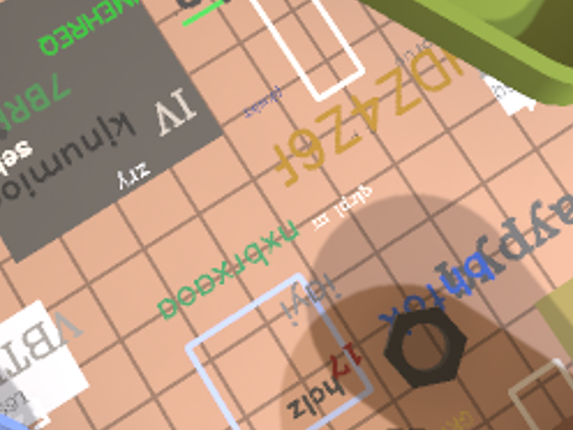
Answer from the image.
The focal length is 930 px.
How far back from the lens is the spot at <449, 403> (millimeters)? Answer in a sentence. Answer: From the look of it, the spot at <449, 403> is 333 mm from the camera.
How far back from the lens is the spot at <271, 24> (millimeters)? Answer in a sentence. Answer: The spot at <271, 24> has a depth from the camera of 352 mm.
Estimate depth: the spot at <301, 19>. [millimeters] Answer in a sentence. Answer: The depth at the spot at <301, 19> is 351 mm.
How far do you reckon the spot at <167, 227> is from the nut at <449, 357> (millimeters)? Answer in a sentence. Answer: As the crow flies, the spot at <167, 227> to the nut at <449, 357> is 112 mm.
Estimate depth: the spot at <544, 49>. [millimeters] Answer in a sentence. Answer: Seen from the camera, the spot at <544, 49> lies at a depth of 342 mm.
